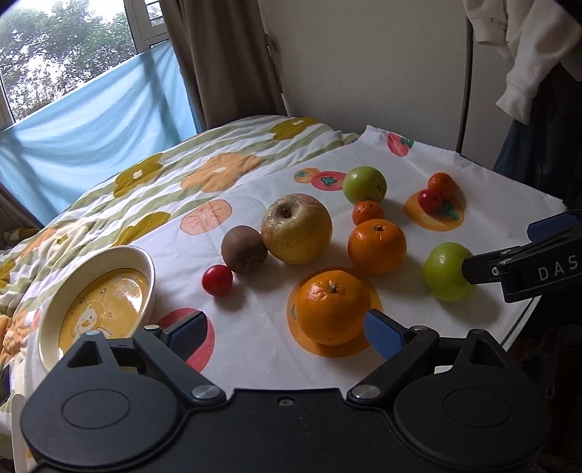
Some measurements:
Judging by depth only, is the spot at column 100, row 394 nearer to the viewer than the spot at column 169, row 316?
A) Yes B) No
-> A
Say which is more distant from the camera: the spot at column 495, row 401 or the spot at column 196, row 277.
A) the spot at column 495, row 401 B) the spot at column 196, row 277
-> B
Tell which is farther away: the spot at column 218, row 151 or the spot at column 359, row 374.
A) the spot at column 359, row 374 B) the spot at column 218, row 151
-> B
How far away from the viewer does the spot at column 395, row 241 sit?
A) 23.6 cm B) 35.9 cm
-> A
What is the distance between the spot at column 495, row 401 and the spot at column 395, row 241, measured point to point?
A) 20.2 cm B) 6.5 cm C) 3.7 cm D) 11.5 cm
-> A
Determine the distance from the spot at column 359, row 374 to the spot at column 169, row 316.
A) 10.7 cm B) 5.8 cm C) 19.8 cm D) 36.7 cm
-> C
